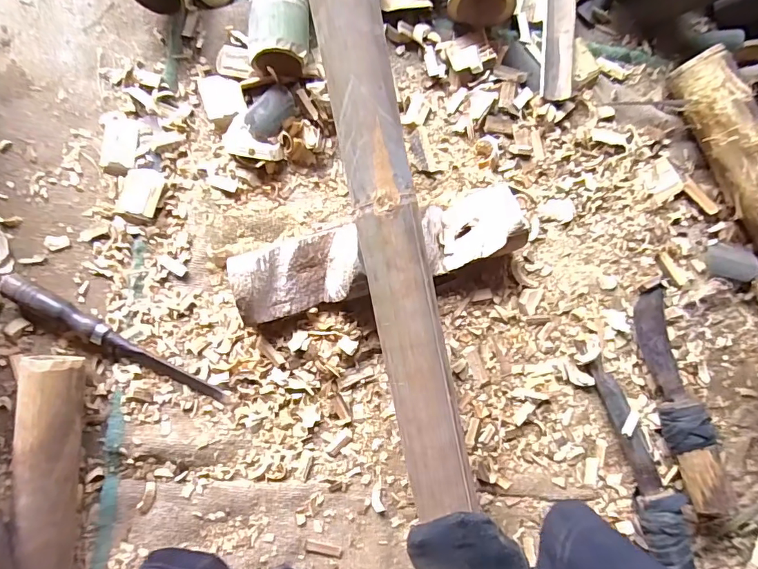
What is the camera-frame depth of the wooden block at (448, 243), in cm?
48.1
